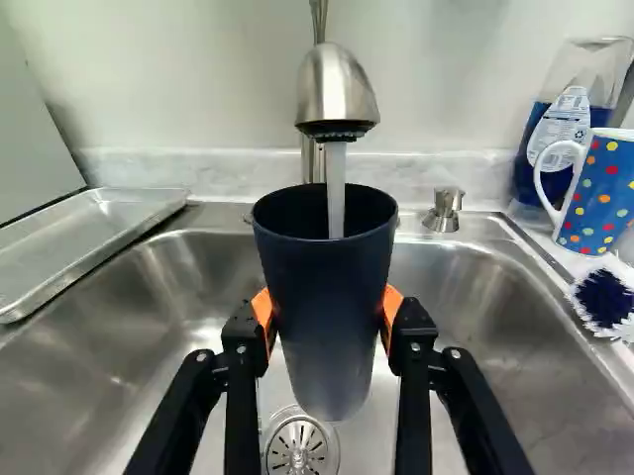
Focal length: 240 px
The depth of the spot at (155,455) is 8.0 centimetres.
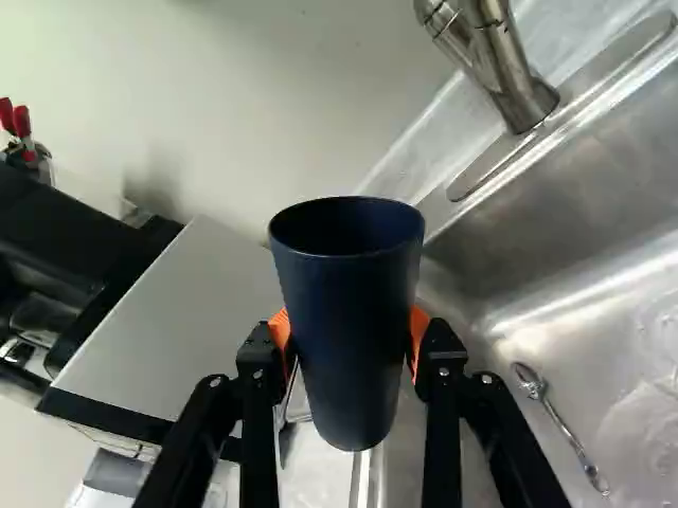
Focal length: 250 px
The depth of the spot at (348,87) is 38.5 centimetres.
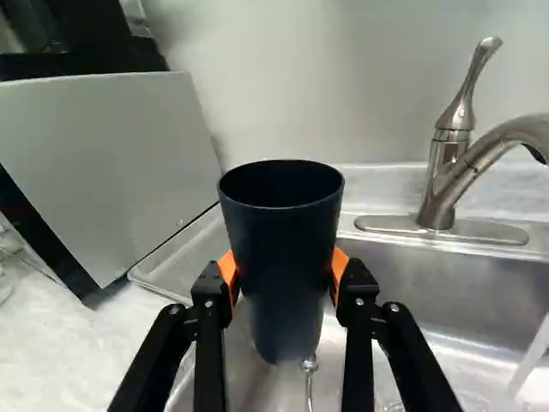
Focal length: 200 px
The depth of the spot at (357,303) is 12.1 centimetres.
